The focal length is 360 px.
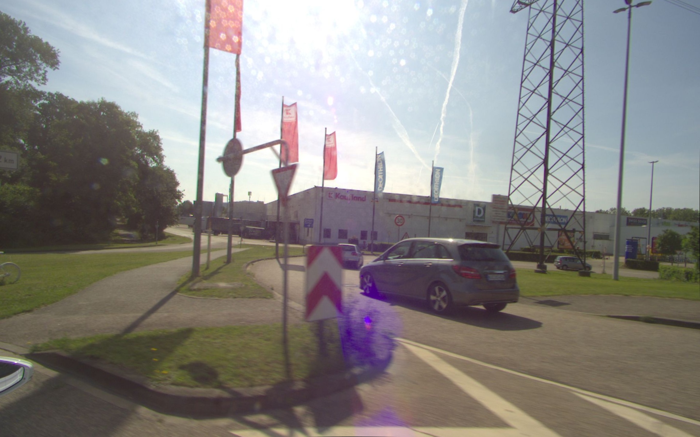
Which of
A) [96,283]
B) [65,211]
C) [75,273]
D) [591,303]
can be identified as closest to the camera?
[591,303]

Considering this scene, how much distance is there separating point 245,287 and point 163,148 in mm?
53244

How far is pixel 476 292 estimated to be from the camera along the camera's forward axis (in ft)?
21.2

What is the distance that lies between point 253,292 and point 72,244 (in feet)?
122

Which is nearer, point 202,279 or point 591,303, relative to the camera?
point 591,303

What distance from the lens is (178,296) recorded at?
822 cm

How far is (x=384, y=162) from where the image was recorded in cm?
4049

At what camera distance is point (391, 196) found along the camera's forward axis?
65.1 m

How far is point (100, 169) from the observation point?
40239 mm

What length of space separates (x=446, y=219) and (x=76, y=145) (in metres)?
57.5

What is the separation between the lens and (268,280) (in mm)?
12126

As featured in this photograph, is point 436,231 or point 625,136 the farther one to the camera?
point 436,231

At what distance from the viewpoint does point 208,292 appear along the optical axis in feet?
27.8

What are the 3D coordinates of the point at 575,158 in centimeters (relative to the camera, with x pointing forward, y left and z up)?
(3121, -1964, 563)

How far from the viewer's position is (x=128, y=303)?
7620 millimetres

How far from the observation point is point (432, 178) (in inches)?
1783

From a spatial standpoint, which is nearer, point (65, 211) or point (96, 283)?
point (96, 283)

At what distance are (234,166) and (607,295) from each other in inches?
432

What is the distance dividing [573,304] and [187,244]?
45680mm

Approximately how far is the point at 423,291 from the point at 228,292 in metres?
4.56

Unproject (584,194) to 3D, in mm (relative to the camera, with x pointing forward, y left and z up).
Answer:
(31417, -20580, 2620)

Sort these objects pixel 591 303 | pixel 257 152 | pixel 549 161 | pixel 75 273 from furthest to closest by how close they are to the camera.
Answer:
pixel 549 161 > pixel 75 273 > pixel 591 303 > pixel 257 152

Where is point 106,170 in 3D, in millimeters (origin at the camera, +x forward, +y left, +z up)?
(39784, 27111, 5883)
